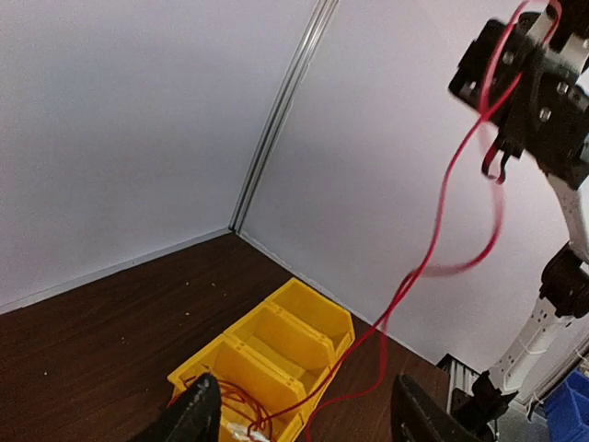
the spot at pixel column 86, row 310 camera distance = 42.4 centimeters.
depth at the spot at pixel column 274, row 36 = 61.2 centimeters.
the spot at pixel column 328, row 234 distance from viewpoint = 80.2 centimeters.
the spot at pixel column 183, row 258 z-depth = 66.8 centimeters.
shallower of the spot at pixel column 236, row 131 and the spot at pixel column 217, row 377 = The spot at pixel column 217, row 377.
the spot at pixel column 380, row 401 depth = 51.9 centimeters.
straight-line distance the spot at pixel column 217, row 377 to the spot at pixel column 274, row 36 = 69.8 centimeters.
